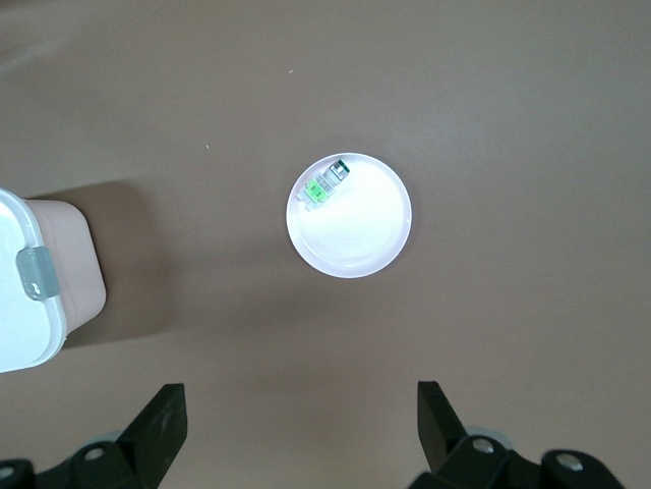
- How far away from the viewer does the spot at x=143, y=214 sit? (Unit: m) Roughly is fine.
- 0.62 metres
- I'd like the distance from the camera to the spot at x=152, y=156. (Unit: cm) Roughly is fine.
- 61 centimetres
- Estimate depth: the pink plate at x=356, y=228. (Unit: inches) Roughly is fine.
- 24 inches
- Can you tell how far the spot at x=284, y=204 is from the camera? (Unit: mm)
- 604 millimetres
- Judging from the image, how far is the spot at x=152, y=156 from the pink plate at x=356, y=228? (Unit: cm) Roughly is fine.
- 34 centimetres
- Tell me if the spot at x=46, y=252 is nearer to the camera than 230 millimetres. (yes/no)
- no
